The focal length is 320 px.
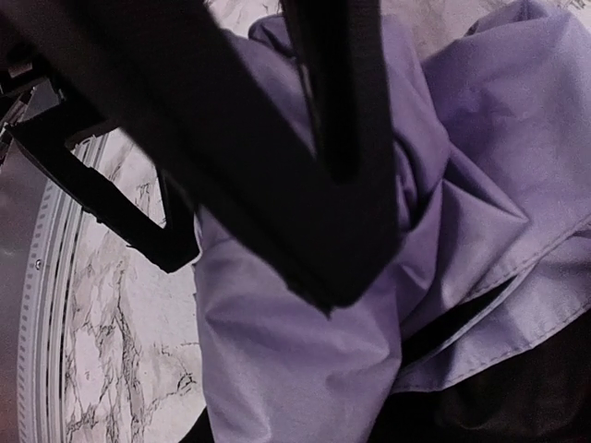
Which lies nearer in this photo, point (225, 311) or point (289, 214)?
point (289, 214)

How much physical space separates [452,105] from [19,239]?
433mm

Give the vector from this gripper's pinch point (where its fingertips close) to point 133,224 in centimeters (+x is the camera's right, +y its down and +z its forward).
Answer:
(-5.2, -5.0, 0.3)

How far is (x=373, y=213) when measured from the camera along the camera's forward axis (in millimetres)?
40

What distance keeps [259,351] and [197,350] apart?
0.324 ft

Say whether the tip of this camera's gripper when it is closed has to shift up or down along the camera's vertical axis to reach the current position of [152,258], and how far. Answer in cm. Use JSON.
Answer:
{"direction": "up", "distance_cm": 3.9}

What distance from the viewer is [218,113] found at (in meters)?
0.025

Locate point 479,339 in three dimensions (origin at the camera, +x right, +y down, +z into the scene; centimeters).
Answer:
(6.0, 3.8, 8.3)

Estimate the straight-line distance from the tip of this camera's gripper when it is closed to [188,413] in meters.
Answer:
0.072

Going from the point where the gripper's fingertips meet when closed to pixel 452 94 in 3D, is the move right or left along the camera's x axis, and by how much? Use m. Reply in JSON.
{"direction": "right", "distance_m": 0.063}

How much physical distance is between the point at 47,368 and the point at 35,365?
1.20 inches

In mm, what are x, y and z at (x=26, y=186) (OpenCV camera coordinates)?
(-352, -44, 328)

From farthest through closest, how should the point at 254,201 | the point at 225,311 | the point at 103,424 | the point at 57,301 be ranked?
the point at 57,301 → the point at 103,424 → the point at 225,311 → the point at 254,201

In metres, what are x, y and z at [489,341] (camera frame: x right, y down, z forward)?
(0.064, 0.038, 0.081)

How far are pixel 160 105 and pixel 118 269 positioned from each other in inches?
7.37

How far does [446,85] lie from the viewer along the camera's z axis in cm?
10.7

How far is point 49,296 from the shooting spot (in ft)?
0.712

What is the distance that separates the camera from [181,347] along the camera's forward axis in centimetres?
14.1

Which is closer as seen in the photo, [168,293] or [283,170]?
[283,170]

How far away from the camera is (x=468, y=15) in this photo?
0.420ft

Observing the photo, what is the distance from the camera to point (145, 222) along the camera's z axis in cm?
9.9

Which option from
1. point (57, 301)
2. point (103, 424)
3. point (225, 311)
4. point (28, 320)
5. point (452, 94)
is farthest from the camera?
point (28, 320)

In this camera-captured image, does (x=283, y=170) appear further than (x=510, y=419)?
No

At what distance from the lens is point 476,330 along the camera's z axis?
0.084 metres

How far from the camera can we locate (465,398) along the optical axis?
0.082 meters

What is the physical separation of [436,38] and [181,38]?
160 mm
